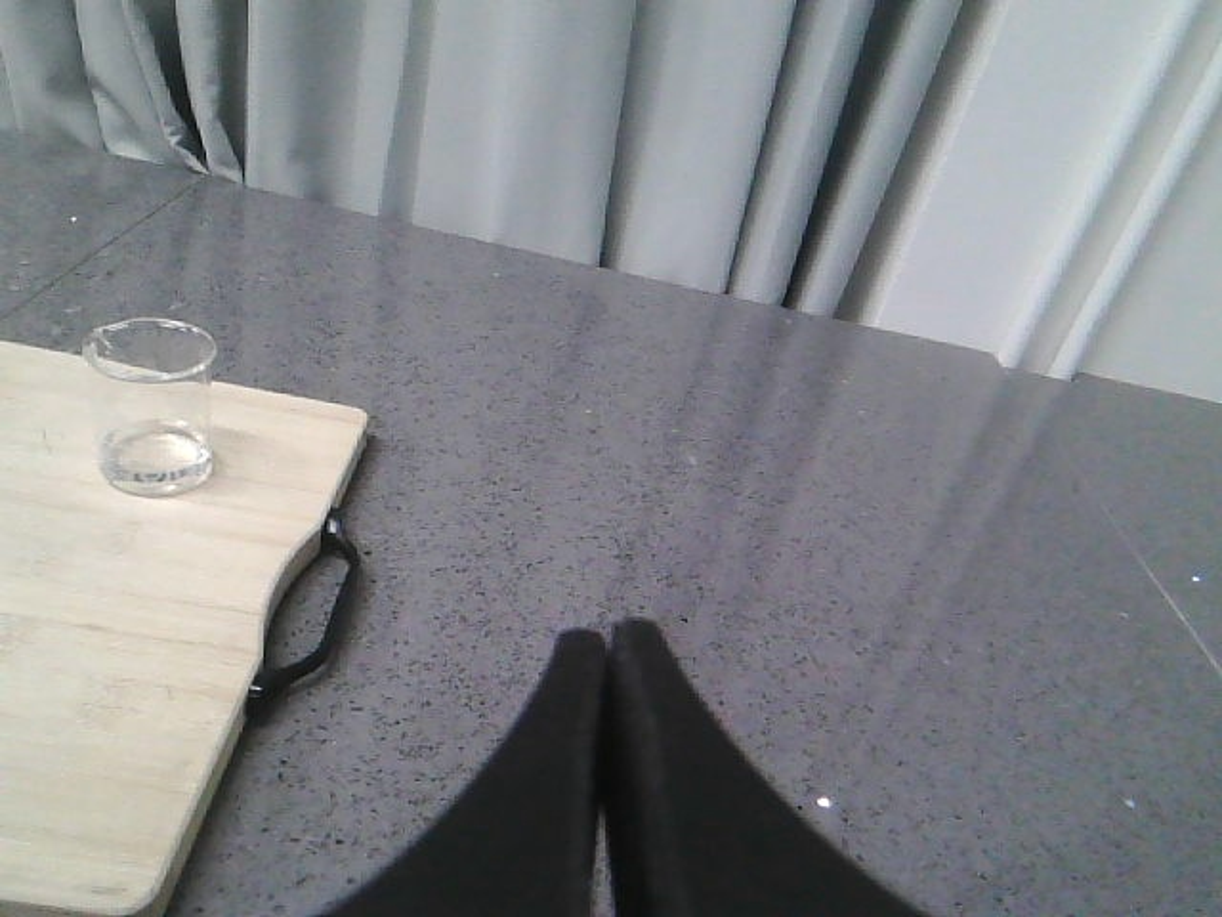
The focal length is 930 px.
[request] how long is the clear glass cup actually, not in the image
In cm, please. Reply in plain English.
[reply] Measured end to end, the clear glass cup is approximately 7.5 centimeters.
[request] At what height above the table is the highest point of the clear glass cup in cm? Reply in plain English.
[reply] Measured up from the table, the highest point of the clear glass cup is at 7.5 centimeters.
